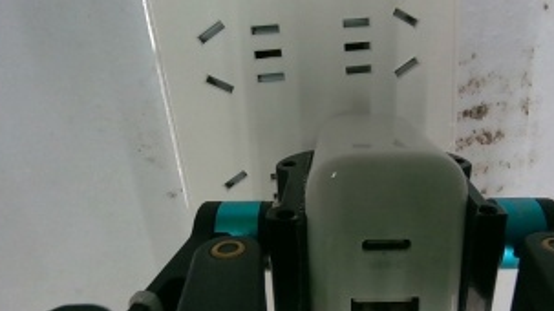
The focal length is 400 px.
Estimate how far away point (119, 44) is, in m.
0.13
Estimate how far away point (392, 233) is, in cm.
7.6
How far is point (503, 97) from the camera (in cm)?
15.4
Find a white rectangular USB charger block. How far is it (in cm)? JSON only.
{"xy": [386, 182], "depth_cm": 7.3}
